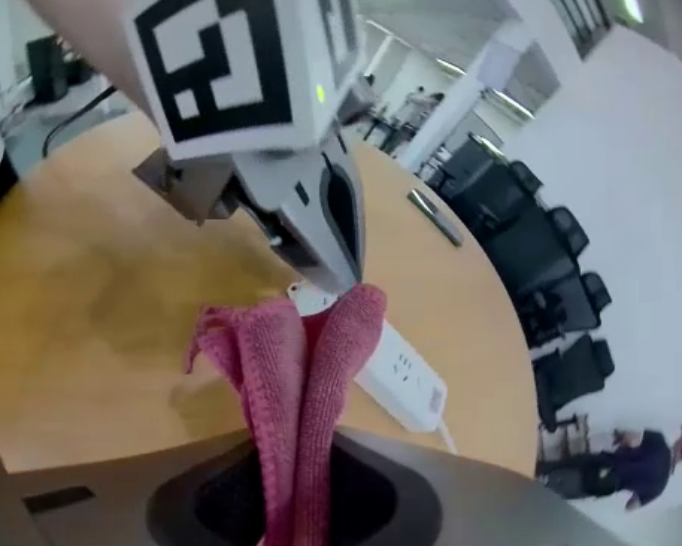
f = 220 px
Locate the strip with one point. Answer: (402,369)
